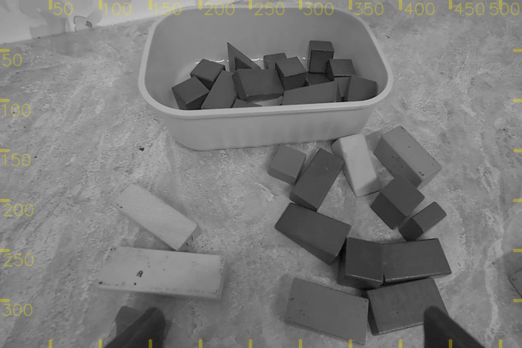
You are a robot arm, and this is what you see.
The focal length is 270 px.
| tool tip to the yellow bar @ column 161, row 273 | 151mm. |
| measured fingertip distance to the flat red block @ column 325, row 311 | 120mm. |
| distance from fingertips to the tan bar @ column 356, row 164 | 197mm. |
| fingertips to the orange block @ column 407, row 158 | 210mm. |
